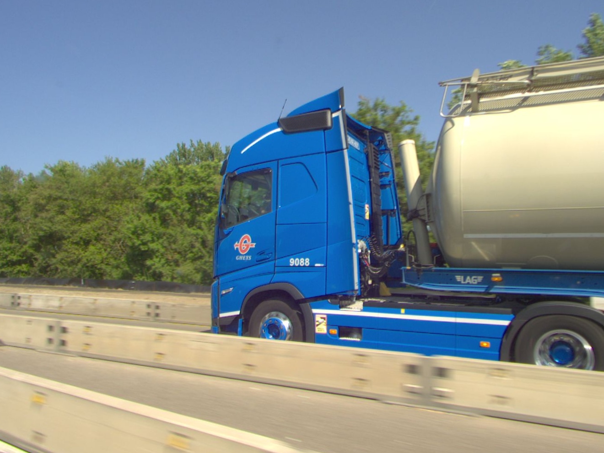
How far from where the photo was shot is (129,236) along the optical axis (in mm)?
25907

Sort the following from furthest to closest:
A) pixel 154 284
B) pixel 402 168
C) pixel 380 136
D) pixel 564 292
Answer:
pixel 154 284 → pixel 402 168 → pixel 380 136 → pixel 564 292

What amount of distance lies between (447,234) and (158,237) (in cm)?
2382

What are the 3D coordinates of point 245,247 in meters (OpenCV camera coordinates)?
(-0.86, 0.32, 7.02)

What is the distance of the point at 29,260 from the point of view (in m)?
38.3

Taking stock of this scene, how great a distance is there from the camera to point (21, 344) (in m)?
7.74

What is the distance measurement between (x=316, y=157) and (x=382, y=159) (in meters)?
1.47

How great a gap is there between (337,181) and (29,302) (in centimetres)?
1230

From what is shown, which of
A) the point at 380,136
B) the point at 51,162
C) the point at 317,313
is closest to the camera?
the point at 317,313

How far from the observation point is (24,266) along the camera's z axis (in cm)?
3284

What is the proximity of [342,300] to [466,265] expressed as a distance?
5.67ft

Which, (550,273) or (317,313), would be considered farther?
(317,313)

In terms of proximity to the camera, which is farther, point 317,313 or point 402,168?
point 402,168

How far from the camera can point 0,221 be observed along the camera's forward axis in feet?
109

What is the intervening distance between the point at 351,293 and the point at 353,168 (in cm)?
167

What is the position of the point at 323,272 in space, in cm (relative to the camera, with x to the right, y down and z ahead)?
(31, 63, 631)

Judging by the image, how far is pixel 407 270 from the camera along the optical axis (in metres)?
6.79

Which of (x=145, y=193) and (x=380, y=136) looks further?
(x=145, y=193)

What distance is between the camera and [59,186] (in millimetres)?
34844

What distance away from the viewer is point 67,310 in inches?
539

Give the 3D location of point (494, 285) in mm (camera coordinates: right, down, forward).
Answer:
(2521, 739, 5755)

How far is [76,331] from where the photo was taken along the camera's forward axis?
7.16m

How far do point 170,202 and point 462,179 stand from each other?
23.5 meters
